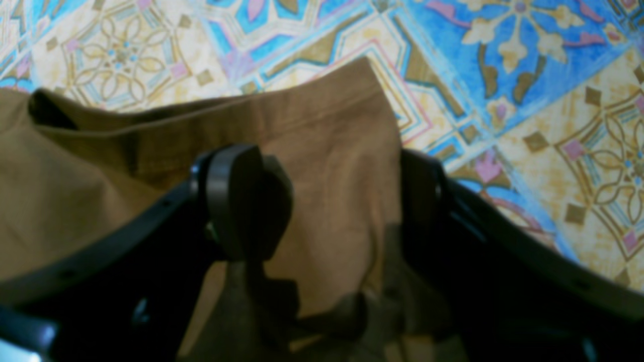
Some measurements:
Q: If you measured straight from the surface at (271, 125) to the surface at (618, 44) with a ruler, what would you get?
A. 26.0cm
B. 15.0cm
C. 8.7cm
A: B
Q: What's the range from the camera to the surface at (296, 119)?
A. 7.6cm
B. 11.2cm
A: B
Q: Tell me if the surface at (558, 162) is nearer to the camera than 7.4cm.
A. No
B. Yes
A: A
Q: From this vantage point, how far off is the surface at (618, 44)?
A. 7.5cm
B. 17.3cm
C. 11.4cm
A: C
Q: the depth at the surface at (271, 125)?
A. 11.2cm
B. 5.3cm
A: A
Q: Where along the depth axis is the surface at (351, 114), counting from the camera?
A. 11.0cm
B. 22.7cm
C. 5.3cm
A: A
Q: Is the surface at (313, 175) less than 7cm from the camera?
A. No
B. Yes
A: A
Q: Tell me the distance from the viewpoint to the surface at (551, 183).
A. 5.8cm
B. 11.2cm
A: B
